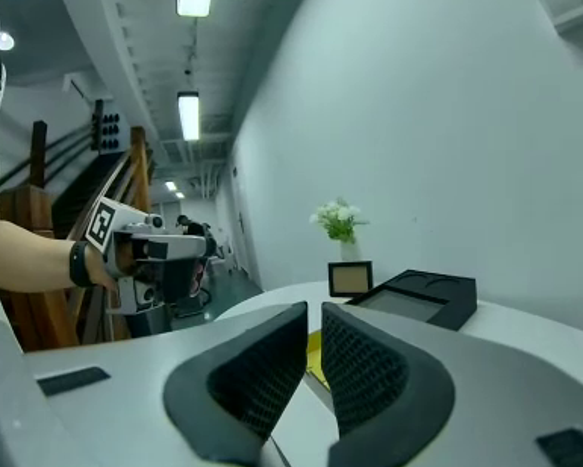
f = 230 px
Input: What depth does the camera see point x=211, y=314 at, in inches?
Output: 108.1 in
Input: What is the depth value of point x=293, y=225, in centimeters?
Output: 156.9 cm
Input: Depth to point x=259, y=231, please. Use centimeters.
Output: 253.6 cm
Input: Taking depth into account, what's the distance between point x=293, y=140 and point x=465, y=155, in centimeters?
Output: 102.3 cm
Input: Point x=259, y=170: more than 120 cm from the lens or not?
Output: yes
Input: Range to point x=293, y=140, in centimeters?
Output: 128.3 cm
